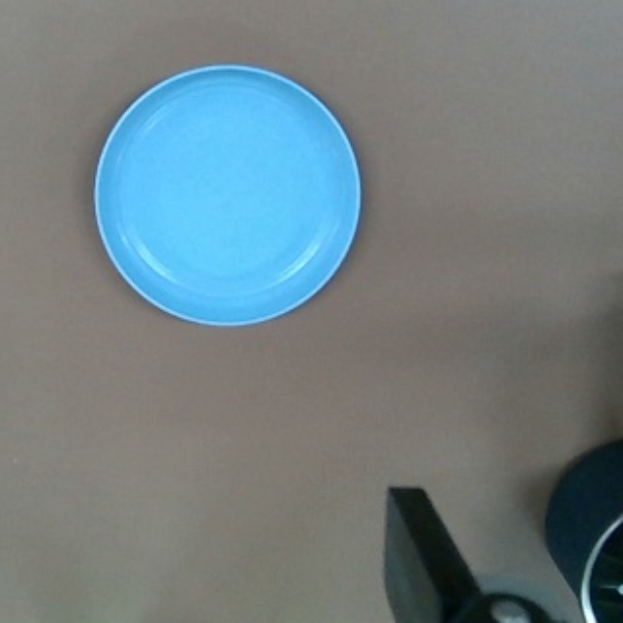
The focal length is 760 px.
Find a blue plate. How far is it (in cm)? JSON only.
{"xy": [226, 180], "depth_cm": 58.0}
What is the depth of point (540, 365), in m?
0.623
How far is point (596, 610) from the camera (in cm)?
56.8
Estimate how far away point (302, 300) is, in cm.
58.8
